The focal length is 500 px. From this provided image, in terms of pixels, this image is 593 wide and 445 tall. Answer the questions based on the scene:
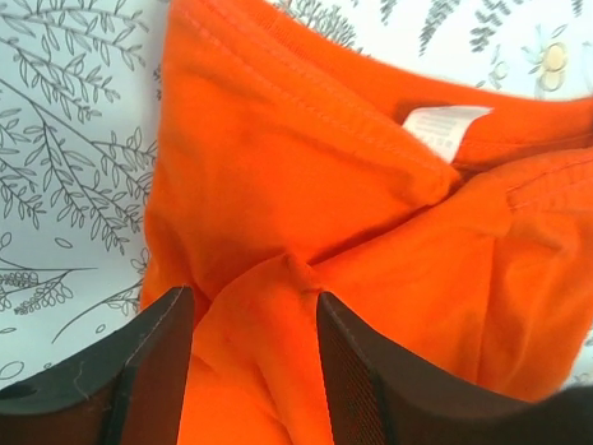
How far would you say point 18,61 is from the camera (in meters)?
0.14

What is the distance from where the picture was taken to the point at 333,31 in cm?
16.8

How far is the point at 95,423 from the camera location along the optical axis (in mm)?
61

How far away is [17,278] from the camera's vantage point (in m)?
0.15

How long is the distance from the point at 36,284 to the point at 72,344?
0.083ft

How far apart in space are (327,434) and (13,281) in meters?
0.12

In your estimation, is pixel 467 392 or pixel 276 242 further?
pixel 276 242

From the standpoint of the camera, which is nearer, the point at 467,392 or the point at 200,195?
the point at 467,392

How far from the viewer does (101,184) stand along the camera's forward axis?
0.512ft

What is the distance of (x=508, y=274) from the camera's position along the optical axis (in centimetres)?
20.2

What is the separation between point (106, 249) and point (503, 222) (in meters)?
0.14

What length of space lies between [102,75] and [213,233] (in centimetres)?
5.8

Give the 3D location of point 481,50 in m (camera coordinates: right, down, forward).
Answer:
(0.067, -0.062, 0.190)

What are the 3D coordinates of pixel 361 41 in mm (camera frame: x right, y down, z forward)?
(22, -61, 173)

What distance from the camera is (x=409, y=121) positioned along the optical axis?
17.3 centimetres

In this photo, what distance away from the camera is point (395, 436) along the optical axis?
0.06 meters

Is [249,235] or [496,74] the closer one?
[249,235]
